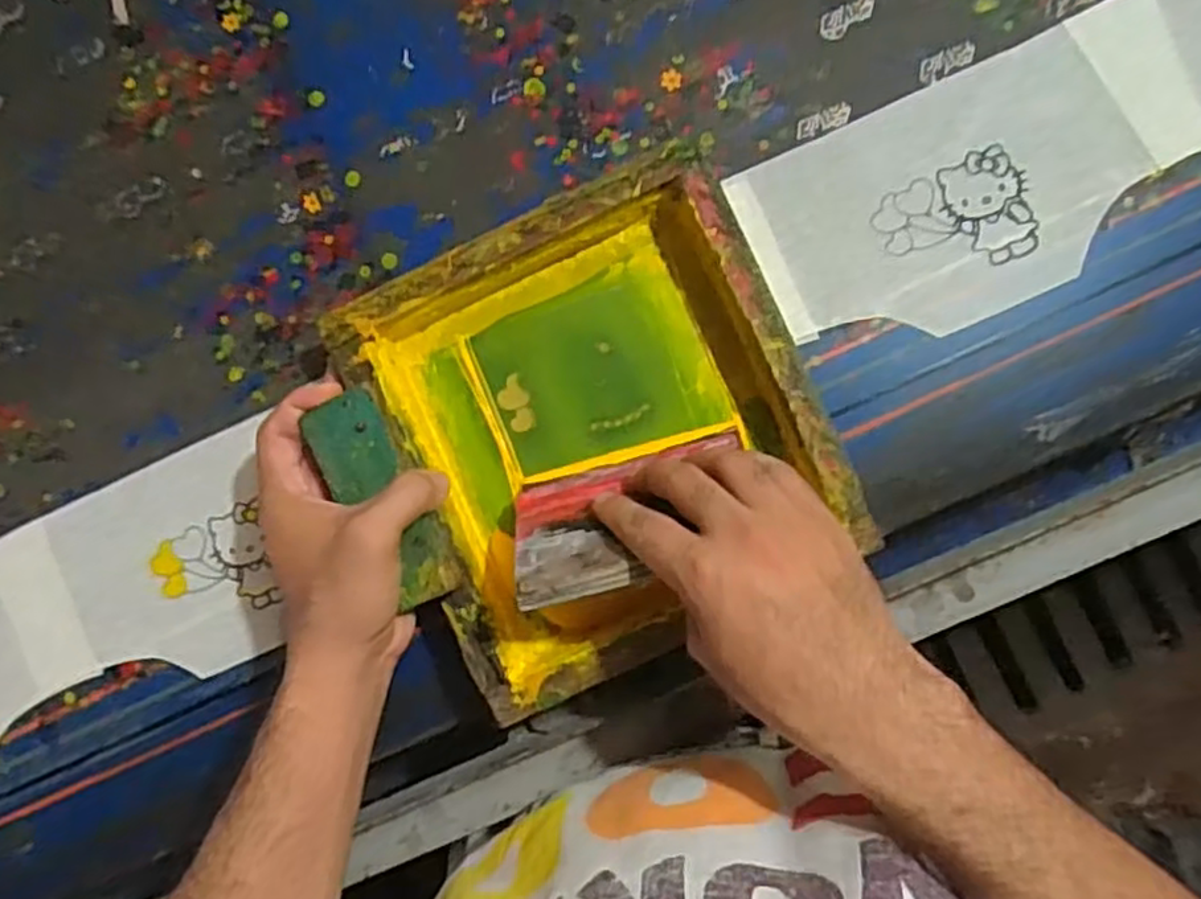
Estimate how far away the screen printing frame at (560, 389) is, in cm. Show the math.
Opposite edges: (405, 600), (817, 399)
Actual size ~ 25.8 cm
Apparent size = sqrt((817 - 405)**2 + (600 - 399)**2) = 458 px
Focal length ~ 840 px
Distance from the camera = focal length * actual size / apparent size = 840 * 25.8 / 458 = 47.3 cm
